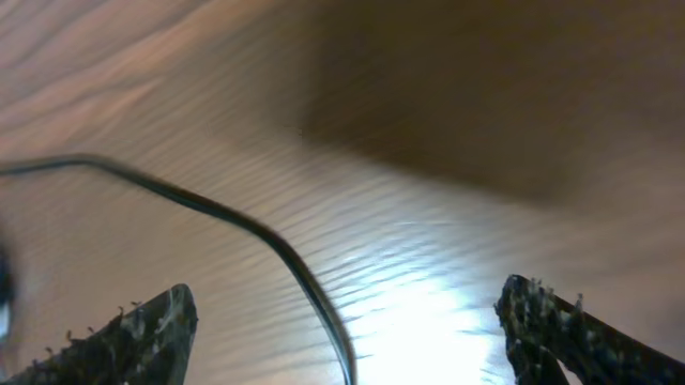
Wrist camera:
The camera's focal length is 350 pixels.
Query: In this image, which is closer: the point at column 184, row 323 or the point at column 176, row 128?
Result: the point at column 184, row 323
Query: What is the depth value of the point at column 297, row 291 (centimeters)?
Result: 17.3 centimeters
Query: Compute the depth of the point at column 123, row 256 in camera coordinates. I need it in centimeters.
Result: 19.4 centimeters
